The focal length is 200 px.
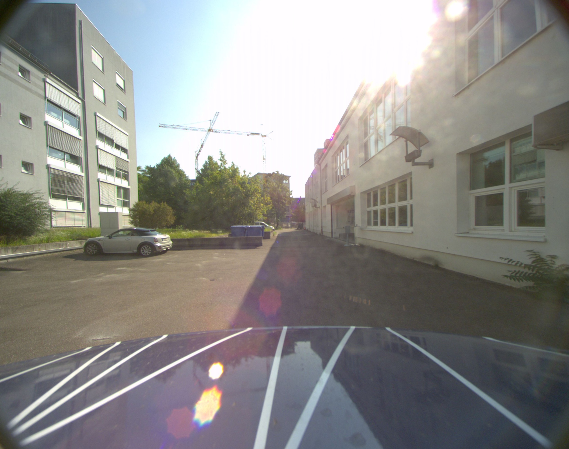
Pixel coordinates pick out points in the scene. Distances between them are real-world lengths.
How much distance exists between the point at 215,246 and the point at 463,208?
1128cm

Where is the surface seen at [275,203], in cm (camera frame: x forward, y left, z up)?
(4802, 251, 561)

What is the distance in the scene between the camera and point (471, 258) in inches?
189

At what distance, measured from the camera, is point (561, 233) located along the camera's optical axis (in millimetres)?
3237

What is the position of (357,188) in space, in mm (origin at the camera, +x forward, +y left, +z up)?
(12210, -4363, 2345)

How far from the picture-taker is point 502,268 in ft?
13.5

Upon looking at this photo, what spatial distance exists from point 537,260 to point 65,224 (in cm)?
2446

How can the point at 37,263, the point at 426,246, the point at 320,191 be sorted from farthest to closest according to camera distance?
the point at 320,191
the point at 37,263
the point at 426,246

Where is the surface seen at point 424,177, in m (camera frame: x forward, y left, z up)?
(6.34, -4.41, 1.56)

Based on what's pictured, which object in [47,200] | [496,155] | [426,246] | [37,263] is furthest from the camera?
[47,200]

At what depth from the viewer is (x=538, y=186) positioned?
3753 millimetres

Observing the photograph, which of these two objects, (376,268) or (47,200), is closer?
(376,268)

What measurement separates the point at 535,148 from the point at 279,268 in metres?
6.32

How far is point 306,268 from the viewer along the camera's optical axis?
695 cm

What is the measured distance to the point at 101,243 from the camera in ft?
30.8

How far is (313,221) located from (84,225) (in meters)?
24.4

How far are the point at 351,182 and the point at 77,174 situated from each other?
71.2 ft

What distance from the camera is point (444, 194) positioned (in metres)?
5.57

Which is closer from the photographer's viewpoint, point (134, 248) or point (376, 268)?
point (376, 268)

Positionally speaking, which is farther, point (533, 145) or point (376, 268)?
point (376, 268)

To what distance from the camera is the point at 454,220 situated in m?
5.24

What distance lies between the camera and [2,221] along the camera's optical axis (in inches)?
306

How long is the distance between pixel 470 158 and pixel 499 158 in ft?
1.77
